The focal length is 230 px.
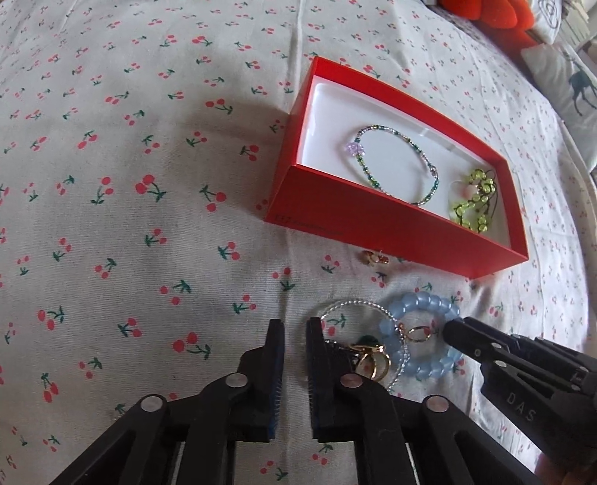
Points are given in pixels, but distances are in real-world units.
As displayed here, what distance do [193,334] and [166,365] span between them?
2.3 centimetres

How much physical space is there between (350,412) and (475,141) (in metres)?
0.211

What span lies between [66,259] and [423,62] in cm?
41.4

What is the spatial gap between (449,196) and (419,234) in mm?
50

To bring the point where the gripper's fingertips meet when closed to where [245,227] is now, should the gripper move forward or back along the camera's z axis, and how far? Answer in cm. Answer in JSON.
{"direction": "forward", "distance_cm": 2.1}

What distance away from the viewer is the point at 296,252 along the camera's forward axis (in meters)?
0.156

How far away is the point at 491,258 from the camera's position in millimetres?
156

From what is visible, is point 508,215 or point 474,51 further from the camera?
point 474,51

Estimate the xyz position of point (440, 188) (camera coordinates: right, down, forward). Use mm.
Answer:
(96, -42, 166)

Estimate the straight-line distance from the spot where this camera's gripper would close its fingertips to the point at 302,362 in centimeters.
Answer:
2.7

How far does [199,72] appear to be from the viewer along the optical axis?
6.64 inches

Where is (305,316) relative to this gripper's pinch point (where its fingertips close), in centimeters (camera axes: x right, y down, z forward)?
(0.4, 0.1, 1.6)

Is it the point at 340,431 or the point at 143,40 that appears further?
the point at 143,40

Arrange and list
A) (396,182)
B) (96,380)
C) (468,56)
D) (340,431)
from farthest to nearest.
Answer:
(468,56), (396,182), (96,380), (340,431)

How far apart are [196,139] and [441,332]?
211 mm

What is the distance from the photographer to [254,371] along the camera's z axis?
81 millimetres

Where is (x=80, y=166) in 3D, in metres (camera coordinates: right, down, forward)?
(-0.135, -0.052, 0.124)

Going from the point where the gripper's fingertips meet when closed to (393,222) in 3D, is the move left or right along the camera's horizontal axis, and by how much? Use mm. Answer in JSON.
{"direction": "right", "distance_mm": 50}

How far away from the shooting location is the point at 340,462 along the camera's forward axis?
12.3 centimetres

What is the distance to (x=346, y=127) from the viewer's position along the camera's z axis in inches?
6.03

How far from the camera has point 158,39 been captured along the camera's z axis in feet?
0.546

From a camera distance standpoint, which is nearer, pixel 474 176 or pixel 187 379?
pixel 187 379

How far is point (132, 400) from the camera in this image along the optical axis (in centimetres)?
10.6

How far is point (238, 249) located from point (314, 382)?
88mm

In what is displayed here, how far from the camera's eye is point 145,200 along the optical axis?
5.18 inches

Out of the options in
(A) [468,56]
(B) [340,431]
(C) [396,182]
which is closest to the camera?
(B) [340,431]

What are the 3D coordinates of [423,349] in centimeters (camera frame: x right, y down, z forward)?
(8.6, 6.8, 16.6)
